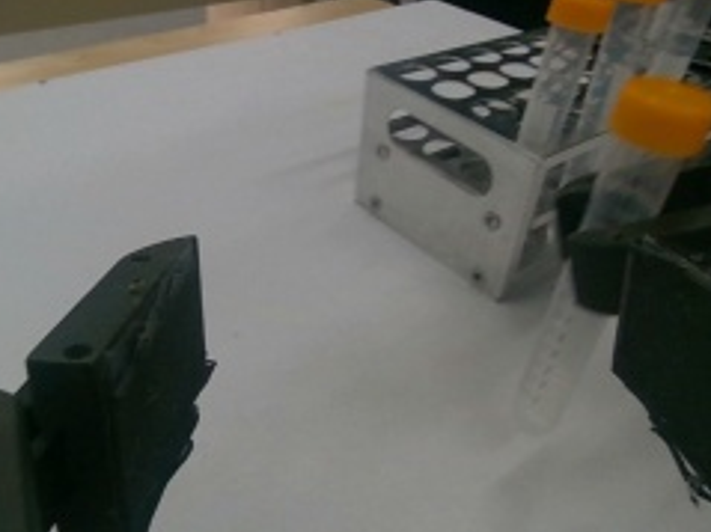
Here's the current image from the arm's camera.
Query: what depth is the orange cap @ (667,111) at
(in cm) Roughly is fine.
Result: It's 14 cm away.
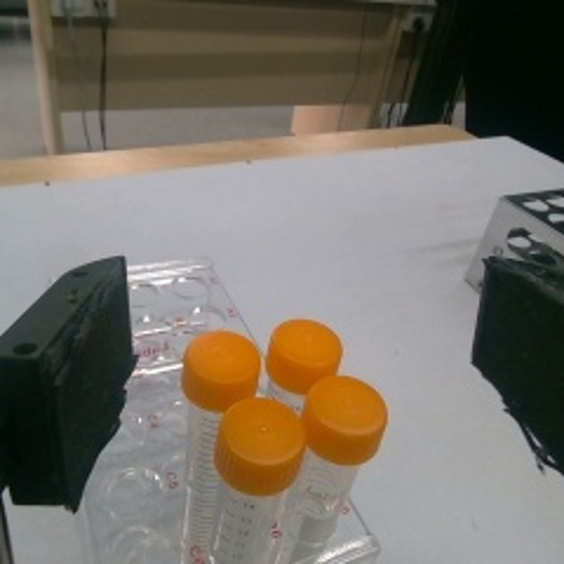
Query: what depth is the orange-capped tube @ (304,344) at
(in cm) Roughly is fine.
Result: It's 14 cm away.
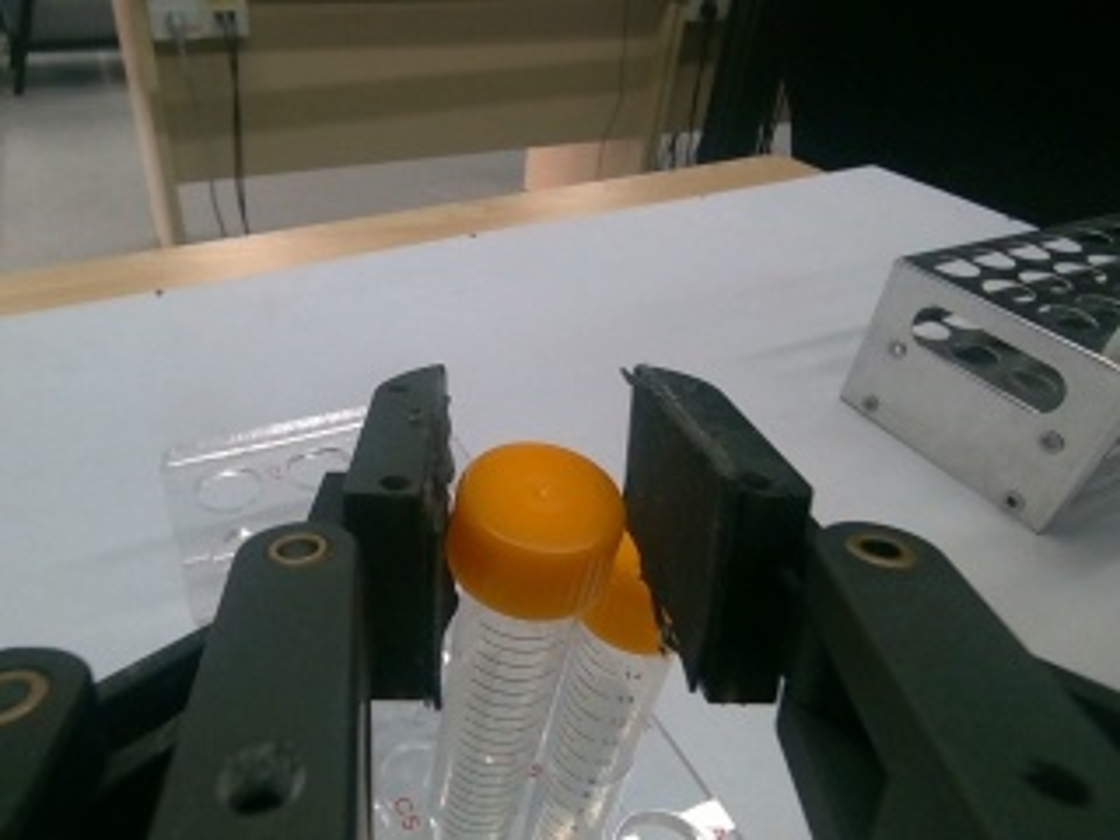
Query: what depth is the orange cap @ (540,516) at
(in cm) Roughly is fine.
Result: It's 9 cm away.
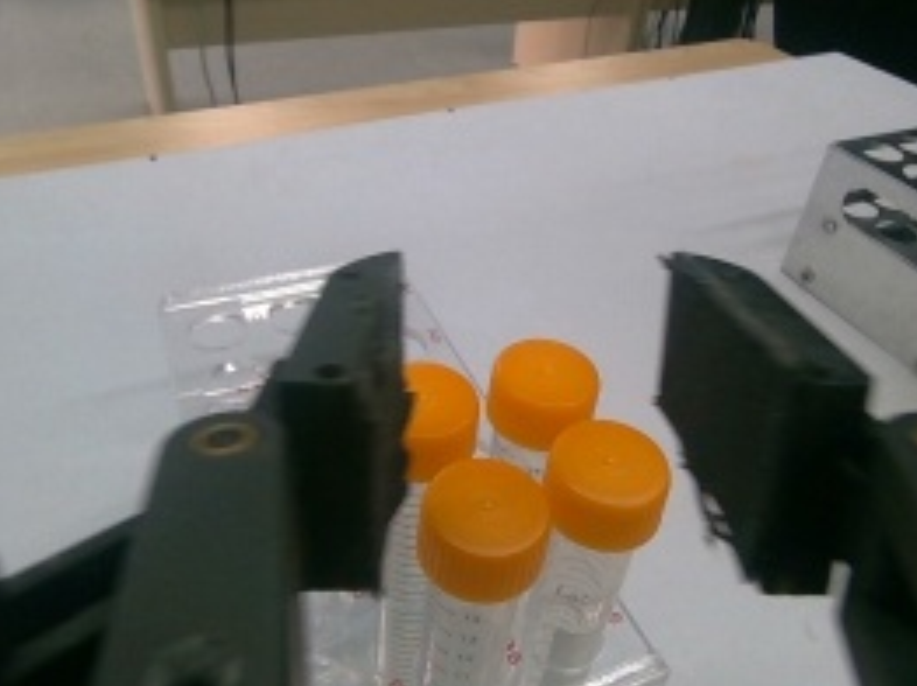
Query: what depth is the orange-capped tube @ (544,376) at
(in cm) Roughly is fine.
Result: It's 14 cm away.
